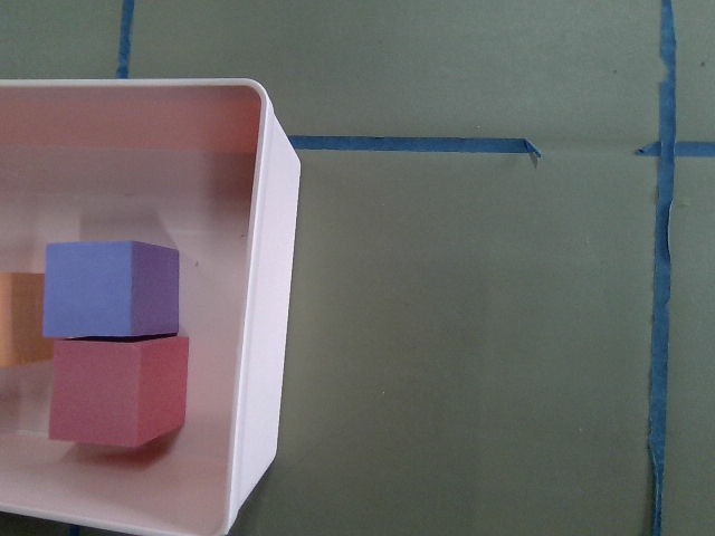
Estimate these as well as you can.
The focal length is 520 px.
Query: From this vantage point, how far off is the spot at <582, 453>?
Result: 33.3 cm
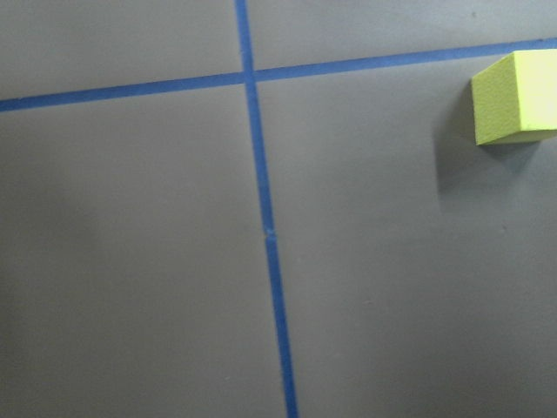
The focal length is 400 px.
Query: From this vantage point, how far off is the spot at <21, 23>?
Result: 33.3 cm
